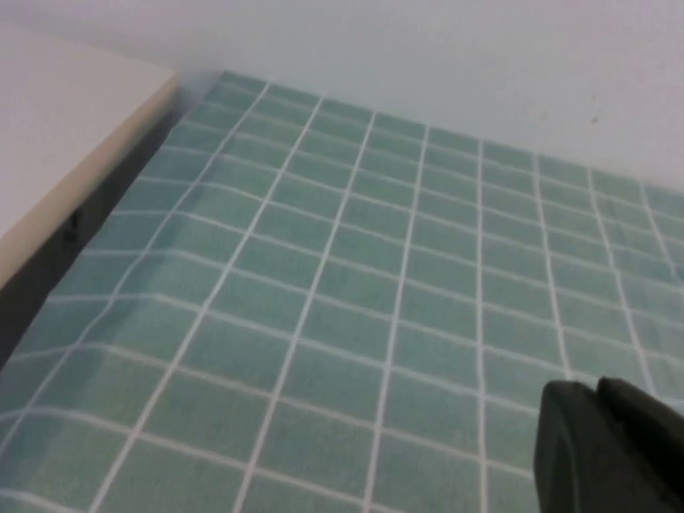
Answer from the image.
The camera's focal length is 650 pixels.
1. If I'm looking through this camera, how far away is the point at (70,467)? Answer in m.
0.244 metres.
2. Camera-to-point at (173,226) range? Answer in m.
0.377 metres.
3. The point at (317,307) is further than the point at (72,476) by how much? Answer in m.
0.107 metres.
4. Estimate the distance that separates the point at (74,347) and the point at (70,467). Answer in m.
0.062 metres.
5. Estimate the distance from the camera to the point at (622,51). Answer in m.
0.522 metres.
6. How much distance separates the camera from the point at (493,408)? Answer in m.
0.318 metres.
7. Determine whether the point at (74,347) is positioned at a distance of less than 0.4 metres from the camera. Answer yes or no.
Yes.
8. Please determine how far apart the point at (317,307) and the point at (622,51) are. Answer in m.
0.350 metres.
